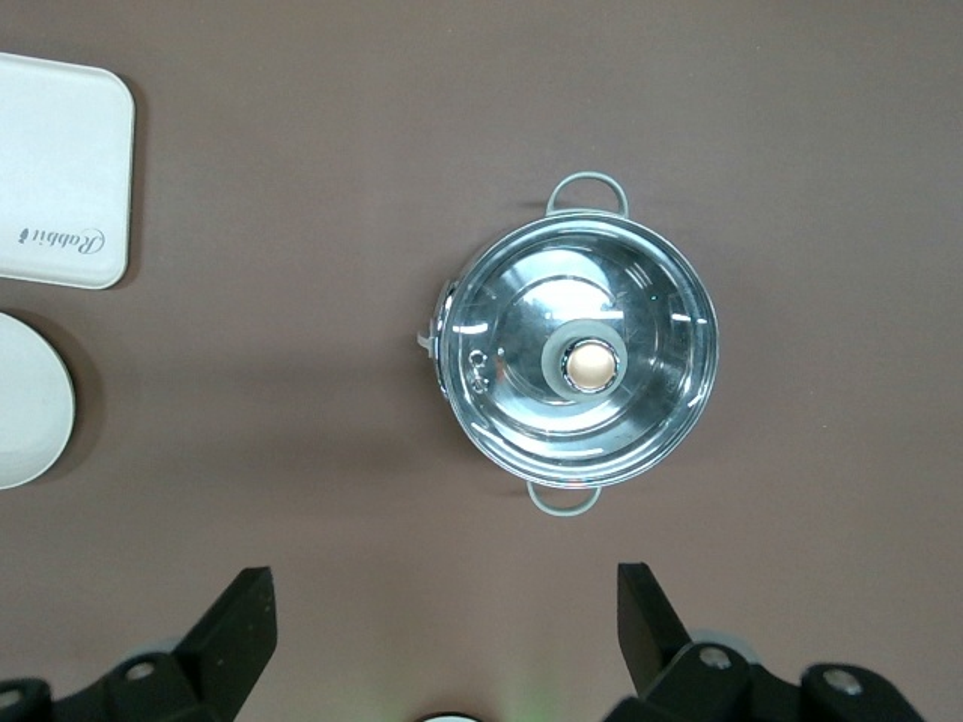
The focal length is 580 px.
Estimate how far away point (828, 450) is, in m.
0.655
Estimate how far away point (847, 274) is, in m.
0.625
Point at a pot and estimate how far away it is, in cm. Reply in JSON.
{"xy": [575, 366], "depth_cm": 45.5}
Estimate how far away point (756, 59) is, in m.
0.591
